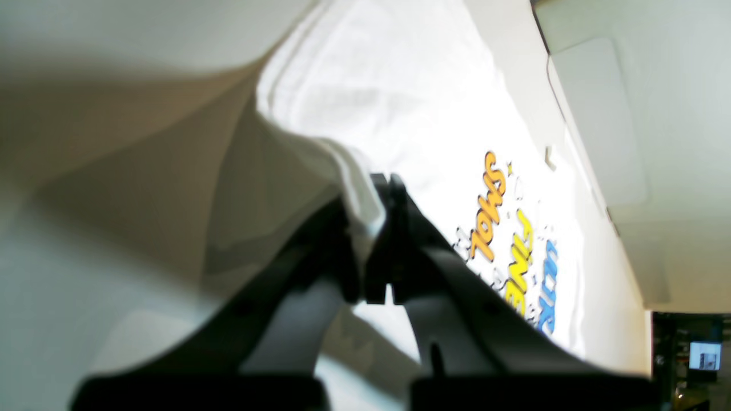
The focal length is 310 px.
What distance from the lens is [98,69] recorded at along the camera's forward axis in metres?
0.137

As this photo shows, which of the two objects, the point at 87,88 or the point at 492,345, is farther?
the point at 87,88

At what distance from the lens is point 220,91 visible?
0.174 m

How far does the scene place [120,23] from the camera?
142 millimetres

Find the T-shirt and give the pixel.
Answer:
(428, 103)

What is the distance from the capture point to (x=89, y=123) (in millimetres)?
134

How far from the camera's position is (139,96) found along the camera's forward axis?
14.7 centimetres

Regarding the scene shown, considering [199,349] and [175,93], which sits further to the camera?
[175,93]

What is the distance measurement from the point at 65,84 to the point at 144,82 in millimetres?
29

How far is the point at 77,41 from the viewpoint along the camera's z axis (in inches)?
5.18

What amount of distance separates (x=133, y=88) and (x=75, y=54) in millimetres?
23

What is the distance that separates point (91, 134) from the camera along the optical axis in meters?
0.134

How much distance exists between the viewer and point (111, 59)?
14.1 centimetres

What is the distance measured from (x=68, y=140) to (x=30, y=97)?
2.0cm

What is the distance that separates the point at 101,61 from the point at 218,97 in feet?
0.166

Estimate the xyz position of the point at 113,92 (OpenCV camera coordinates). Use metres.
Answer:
(-0.118, -0.053, 0.141)

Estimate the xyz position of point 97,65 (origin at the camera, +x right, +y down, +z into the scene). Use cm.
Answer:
(-12.3, -6.4, 13.7)
